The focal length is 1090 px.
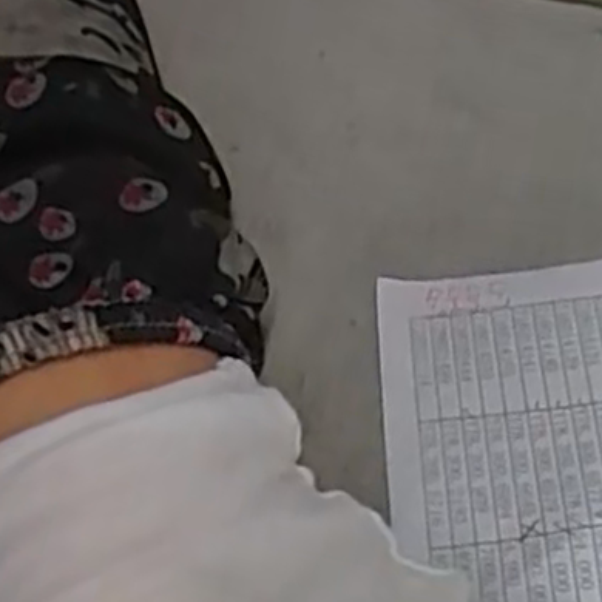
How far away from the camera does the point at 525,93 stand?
28.4 centimetres

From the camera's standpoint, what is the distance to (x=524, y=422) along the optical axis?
0.231 metres

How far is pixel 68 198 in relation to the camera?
19.5 cm

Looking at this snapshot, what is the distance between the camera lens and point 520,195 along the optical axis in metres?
0.267

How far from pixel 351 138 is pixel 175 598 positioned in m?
0.145

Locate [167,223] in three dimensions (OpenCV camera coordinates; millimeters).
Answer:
(-24, -14, 202)

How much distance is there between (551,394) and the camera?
234mm

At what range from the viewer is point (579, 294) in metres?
0.247

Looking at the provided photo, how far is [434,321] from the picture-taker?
25.0 centimetres

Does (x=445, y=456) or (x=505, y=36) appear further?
(x=505, y=36)

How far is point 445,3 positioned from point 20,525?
0.667 feet

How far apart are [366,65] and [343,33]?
16 millimetres

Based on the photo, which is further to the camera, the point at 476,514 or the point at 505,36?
the point at 505,36

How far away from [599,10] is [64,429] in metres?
0.204

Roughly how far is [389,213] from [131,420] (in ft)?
0.349

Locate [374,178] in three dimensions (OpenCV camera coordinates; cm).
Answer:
(1.9, -3.1, 27.5)

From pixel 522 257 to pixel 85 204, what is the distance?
0.108 metres

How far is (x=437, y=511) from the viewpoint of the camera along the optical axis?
0.734ft

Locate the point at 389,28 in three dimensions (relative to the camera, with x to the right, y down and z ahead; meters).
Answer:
(0.025, -0.078, 0.308)

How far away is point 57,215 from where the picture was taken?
0.632 ft
